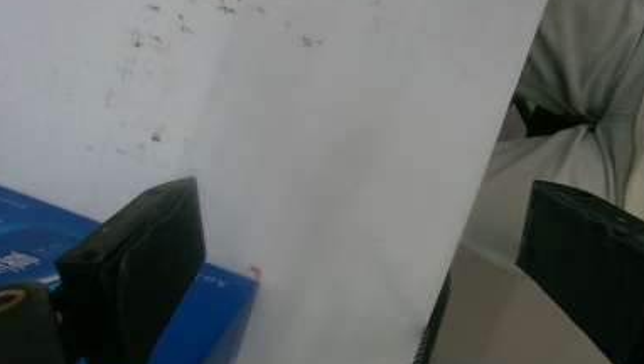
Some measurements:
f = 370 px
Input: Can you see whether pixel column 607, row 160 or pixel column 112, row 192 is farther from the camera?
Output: Pixel column 607, row 160
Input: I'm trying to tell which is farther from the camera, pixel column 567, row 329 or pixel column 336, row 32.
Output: Pixel column 567, row 329
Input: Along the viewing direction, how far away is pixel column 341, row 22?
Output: 282 millimeters
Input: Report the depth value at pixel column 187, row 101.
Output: 295 millimeters
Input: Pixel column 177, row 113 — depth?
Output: 296 millimeters
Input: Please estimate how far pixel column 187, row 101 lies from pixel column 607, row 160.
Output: 439 millimeters
